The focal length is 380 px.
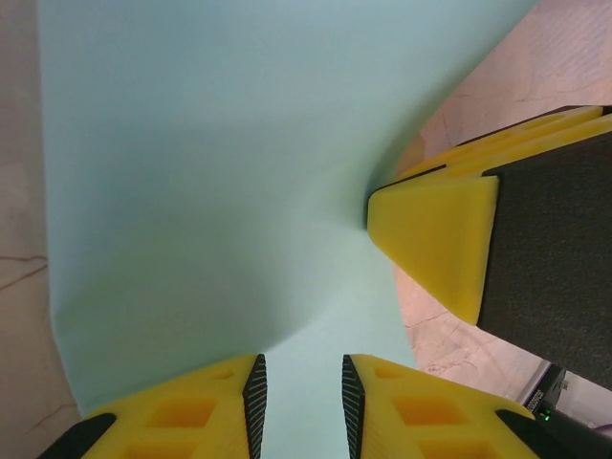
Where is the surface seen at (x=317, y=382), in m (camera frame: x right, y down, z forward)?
(0.005, 0.048, 0.118)

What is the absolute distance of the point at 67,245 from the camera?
0.198 ft

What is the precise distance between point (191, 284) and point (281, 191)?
0.029m

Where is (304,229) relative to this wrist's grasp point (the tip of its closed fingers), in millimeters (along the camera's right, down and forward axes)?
(0, -35, 3)

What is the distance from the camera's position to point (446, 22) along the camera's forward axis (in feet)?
0.376

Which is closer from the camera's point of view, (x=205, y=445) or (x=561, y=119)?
(x=205, y=445)

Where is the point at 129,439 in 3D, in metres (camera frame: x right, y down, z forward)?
(-0.025, 0.031, 0.055)

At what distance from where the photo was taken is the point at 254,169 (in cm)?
8.1

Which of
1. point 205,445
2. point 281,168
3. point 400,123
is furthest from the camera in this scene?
point 400,123

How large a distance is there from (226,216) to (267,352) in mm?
41

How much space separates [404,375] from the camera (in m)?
0.075

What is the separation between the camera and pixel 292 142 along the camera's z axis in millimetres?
85

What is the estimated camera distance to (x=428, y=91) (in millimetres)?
118

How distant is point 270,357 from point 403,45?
93 millimetres

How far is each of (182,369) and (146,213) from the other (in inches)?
1.44

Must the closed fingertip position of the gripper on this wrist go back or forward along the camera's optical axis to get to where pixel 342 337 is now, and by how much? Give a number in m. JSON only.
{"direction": "forward", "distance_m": 0.027}

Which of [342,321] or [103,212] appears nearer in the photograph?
[103,212]

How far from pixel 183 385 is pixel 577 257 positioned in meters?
0.080

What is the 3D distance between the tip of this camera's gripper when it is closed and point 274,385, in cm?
1.6

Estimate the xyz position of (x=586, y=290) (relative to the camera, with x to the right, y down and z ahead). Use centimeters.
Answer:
(5.6, 1.2, 7.3)

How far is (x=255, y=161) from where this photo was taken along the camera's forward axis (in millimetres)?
80

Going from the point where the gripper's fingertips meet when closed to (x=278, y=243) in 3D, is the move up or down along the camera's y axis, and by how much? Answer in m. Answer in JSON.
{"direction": "up", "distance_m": 0.032}

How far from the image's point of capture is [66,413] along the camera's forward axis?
67mm

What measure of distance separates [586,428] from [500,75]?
1.202ft

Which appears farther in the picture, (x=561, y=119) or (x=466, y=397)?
(x=561, y=119)

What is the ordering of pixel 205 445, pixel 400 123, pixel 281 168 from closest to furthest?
pixel 205 445, pixel 281 168, pixel 400 123

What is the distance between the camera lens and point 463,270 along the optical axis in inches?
3.25
